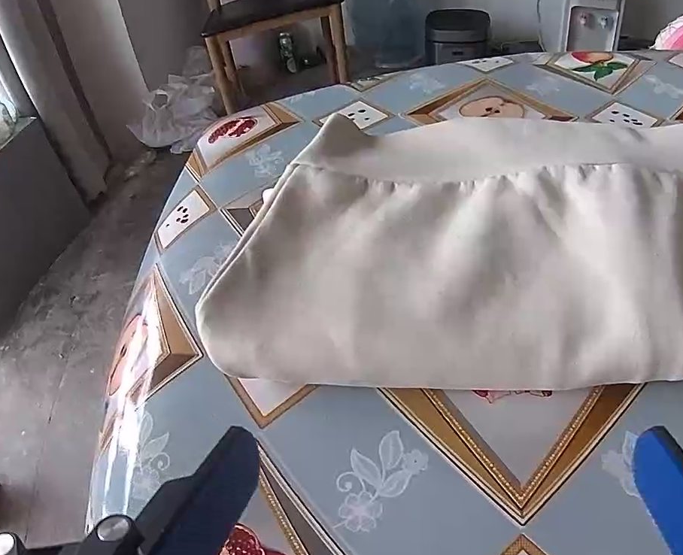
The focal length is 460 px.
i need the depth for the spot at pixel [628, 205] ~0.253 m
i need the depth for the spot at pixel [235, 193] ~0.431 m
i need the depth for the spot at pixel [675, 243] ~0.231 m
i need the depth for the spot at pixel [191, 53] ~1.598 m
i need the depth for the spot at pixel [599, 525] ~0.182 m
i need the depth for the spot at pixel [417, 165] ~0.358 m
